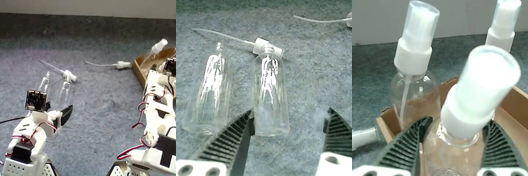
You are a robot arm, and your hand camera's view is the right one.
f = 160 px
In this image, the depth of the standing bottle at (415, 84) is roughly 5 inches.
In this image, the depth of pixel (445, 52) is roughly 13 inches.
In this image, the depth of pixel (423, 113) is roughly 6 inches.
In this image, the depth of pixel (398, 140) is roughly 4 inches.
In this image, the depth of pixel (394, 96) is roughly 5 inches.
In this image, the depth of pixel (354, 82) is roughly 11 inches.
